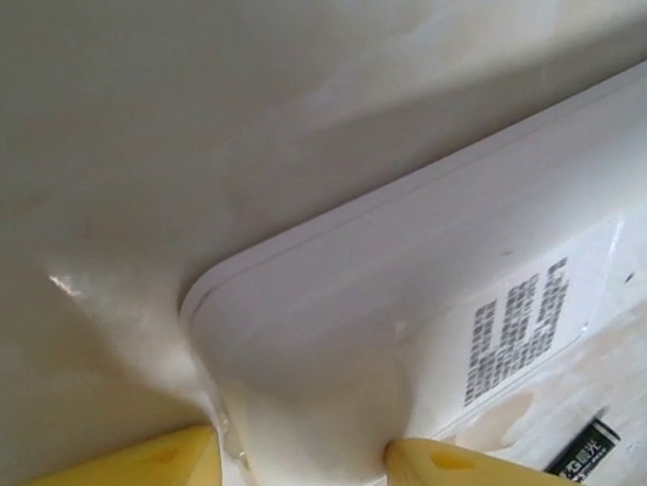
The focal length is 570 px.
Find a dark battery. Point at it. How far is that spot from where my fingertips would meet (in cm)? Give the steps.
Where the fingertips would meet: pixel (305, 455), depth ~ 9.4 cm
Dark battery: pixel (595, 439), depth ~ 20.3 cm
Forward = object depth - fingertip depth = 20.3 - 9.4 = 10.9 cm
Right of the fingertips ~ 10.6 cm
Down from the fingertips ~ 3.5 cm
Total distance = sqrt(forward**2 + right**2 + down**2) = sqrt(10.9**2 + 10.6**2 + 3.5**2) = 15.6 cm
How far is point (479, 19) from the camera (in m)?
0.08
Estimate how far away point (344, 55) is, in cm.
6.7
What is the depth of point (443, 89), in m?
0.08
